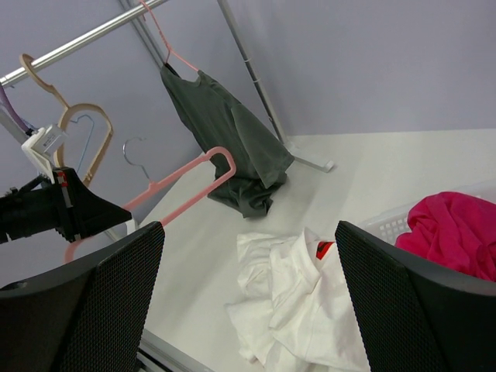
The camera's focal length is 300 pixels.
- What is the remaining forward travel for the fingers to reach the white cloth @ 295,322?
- approximately 5.6 centimetres
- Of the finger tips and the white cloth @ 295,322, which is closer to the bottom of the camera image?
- the white cloth @ 295,322
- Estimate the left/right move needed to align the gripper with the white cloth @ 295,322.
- right 6.8 centimetres
